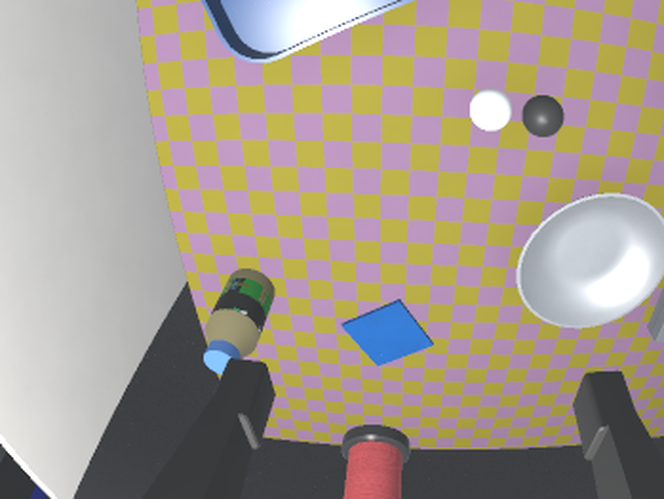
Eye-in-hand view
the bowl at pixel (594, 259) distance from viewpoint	391 millimetres.
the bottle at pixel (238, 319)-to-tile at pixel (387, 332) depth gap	69 millimetres.
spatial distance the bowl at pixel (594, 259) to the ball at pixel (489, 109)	191 millimetres.
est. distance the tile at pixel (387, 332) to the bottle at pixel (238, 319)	155 millimetres.
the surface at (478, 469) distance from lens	1948 millimetres.
